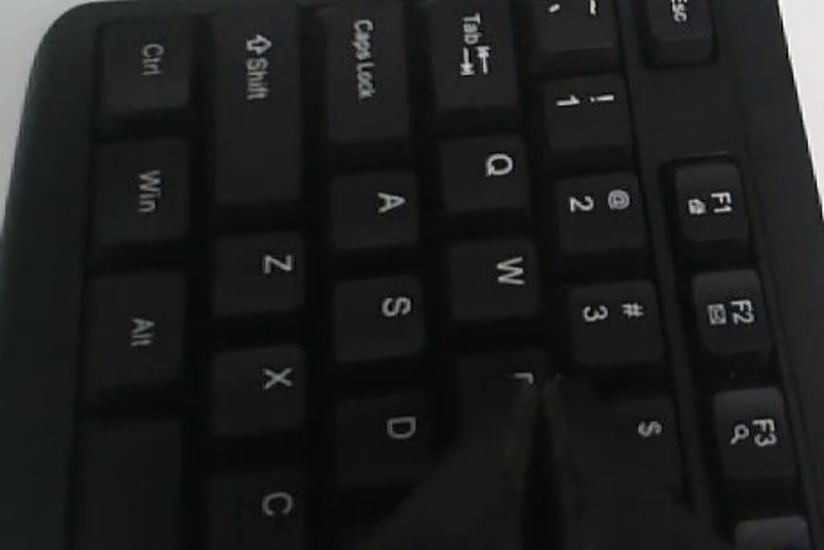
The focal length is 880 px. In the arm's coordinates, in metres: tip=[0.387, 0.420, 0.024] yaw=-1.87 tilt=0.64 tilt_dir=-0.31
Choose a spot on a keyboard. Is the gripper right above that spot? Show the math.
Keyboard: pixel (387, 206)
Going straight down, the gripper lands at: (533, 489)
Error right in the picture ~ -0.025 m
Error up in the picture ~ 0.046 m
Picture right, in the arm's axes = (cos(yaw), sin(yaw)) = (cos(-1.87), sin(-1.87)) = (-0.295, -0.956)
Picture up, in the arm's axes = (-sin(yaw), cos(yaw)) = (0.956, -0.295)
Move = error right * picture right + error up * picture up = -0.025 * (-0.295, -0.956) + 0.046 * (0.956, -0.295) = (0.051, 0.010) m
Target = tip + move = (0.387, 0.420) + (0.051, 0.010) = (0.438, 0.430) m
Distance to move = sqrt(0.051**2 + 0.010**2) = 0.052 m
Lined up (within 0.02 m)? 0.052 >= 0.02, so no
